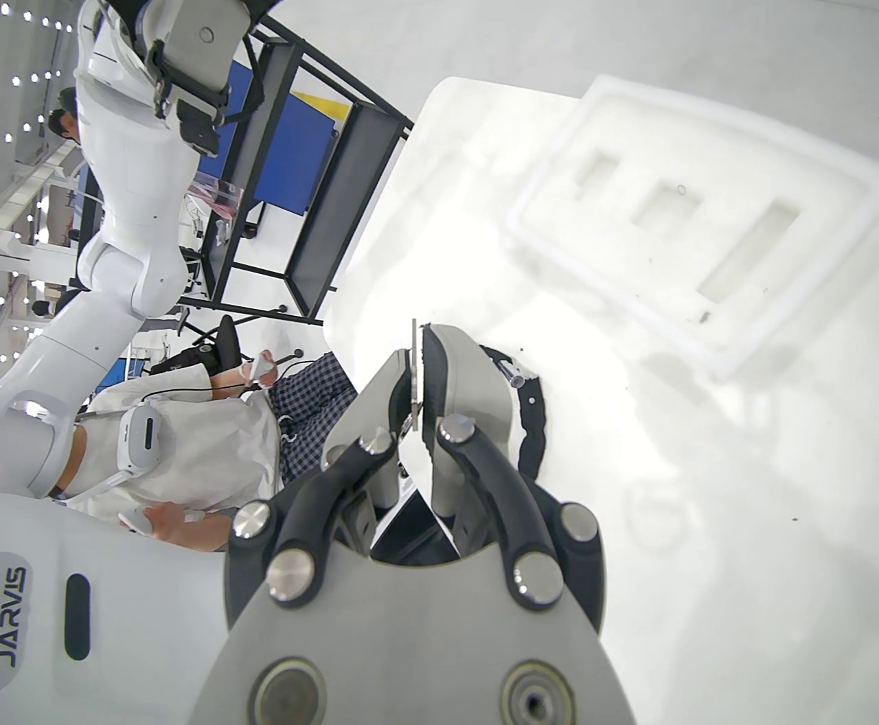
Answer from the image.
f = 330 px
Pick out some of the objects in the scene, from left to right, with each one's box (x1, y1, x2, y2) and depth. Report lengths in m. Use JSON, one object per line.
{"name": "black metal rack", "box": [181, 16, 413, 325], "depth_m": 1.096}
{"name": "blue panel", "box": [255, 95, 334, 215], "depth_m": 1.693}
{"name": "black strap", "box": [481, 345, 547, 480], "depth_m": 0.415}
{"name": "white foam tray", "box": [506, 76, 879, 379], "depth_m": 0.291}

